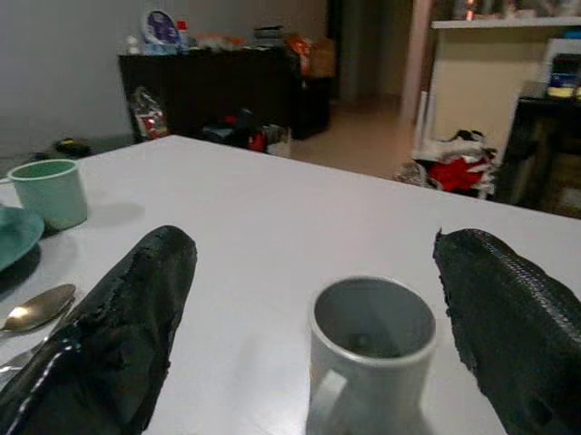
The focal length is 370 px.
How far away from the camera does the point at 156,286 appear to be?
0.074 m

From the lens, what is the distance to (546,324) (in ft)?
0.204

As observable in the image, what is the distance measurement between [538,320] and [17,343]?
388mm

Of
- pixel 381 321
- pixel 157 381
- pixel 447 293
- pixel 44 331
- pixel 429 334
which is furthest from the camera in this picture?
pixel 44 331

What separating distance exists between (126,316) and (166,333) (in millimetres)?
16

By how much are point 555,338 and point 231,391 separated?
0.258 metres

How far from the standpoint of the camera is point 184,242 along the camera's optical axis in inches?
3.53

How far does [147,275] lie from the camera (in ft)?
0.237

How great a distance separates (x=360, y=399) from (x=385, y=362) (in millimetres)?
29

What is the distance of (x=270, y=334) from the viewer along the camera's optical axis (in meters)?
0.325

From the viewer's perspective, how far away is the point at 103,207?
563 mm

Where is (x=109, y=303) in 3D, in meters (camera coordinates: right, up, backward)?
(-0.031, -0.015, -0.063)

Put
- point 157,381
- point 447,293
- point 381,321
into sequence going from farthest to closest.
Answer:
point 381,321, point 447,293, point 157,381

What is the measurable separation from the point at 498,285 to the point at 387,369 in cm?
14.5

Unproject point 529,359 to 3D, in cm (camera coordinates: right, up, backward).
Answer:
(4.3, -2.6, -6.5)

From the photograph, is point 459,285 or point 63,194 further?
point 63,194

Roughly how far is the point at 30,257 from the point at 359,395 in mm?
427

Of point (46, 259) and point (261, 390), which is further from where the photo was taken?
point (46, 259)

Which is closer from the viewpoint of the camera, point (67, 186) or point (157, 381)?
point (157, 381)

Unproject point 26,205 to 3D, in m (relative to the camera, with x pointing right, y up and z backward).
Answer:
(-0.340, 0.012, -0.476)

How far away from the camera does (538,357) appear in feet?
0.205

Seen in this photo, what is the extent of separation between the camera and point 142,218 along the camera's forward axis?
0.526 meters

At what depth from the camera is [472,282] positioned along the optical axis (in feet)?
0.268
